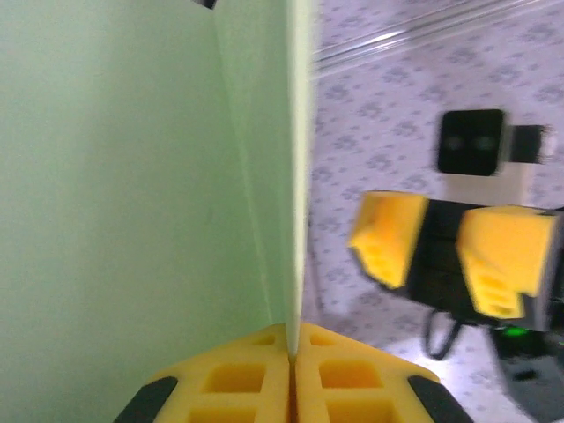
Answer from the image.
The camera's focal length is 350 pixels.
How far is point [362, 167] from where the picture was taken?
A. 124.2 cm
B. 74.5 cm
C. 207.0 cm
B
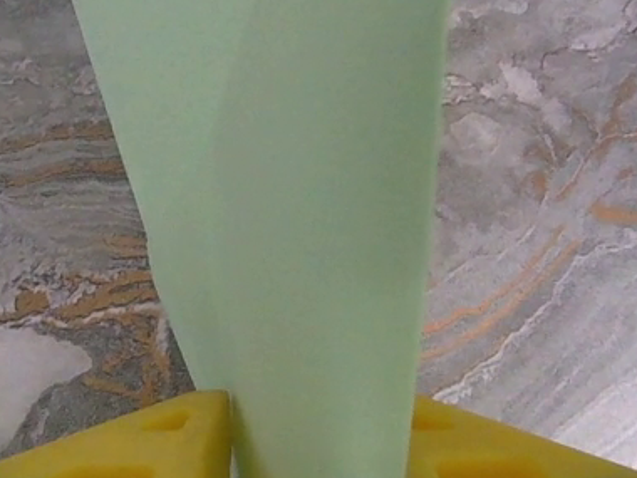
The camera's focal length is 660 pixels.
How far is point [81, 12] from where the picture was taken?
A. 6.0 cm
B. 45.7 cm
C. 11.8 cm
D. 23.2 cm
C
